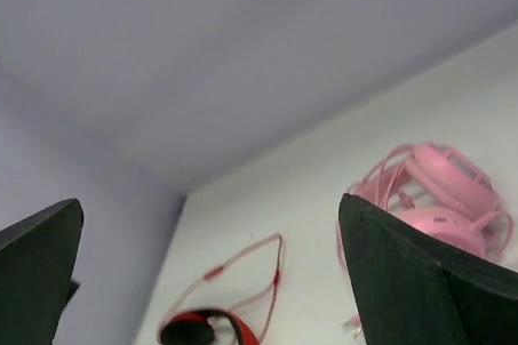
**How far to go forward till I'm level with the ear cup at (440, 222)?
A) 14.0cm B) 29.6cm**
A) 14.0cm

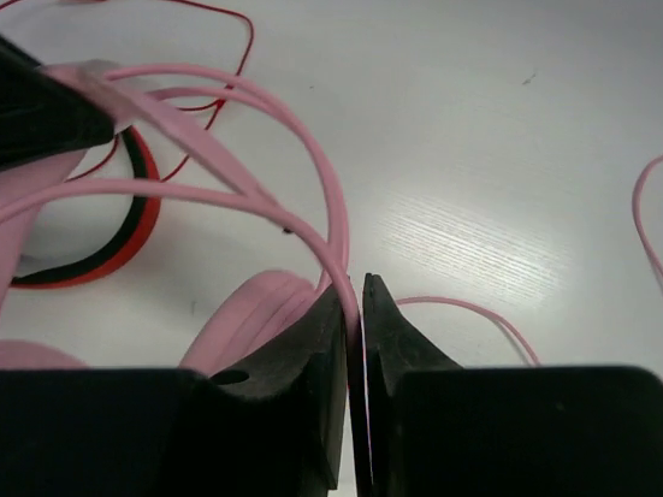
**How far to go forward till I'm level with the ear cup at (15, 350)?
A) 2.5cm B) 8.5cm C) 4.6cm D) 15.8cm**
B) 8.5cm

